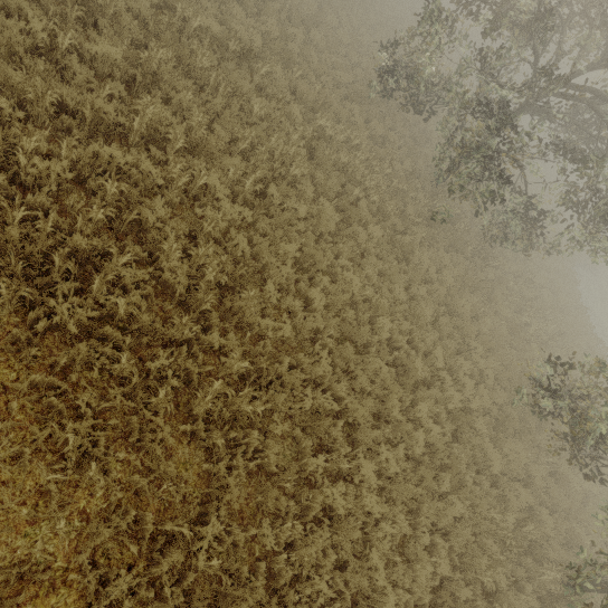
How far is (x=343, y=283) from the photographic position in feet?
29.1

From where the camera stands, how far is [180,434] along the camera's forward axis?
17.1 ft

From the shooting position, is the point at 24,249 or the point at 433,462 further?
the point at 433,462

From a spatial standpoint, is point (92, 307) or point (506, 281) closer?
point (92, 307)

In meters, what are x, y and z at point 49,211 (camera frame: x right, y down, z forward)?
(-3.67, -1.32, 5.13)

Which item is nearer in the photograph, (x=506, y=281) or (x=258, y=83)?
(x=258, y=83)

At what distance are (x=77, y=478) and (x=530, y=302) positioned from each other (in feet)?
62.3

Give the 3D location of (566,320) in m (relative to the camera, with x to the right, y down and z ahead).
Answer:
(15.59, 1.01, 21.63)

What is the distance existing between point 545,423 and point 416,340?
6768mm

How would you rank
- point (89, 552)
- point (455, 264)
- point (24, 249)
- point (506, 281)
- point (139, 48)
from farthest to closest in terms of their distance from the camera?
point (506, 281) > point (455, 264) > point (139, 48) > point (24, 249) > point (89, 552)

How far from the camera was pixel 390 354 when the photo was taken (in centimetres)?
943

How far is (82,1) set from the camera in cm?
702

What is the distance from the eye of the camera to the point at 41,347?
431 cm

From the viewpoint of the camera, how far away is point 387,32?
22.8 meters

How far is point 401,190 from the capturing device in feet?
45.7

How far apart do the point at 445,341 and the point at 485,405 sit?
2116mm

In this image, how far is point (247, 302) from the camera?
6522mm

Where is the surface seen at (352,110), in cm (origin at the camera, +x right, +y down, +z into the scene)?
(184, -736, 1394)

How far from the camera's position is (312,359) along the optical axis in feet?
23.6

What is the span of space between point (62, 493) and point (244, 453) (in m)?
2.47

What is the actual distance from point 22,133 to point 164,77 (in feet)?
11.6

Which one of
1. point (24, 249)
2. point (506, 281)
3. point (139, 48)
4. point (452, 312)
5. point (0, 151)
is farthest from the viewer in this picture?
point (506, 281)

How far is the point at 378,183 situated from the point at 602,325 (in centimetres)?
3062
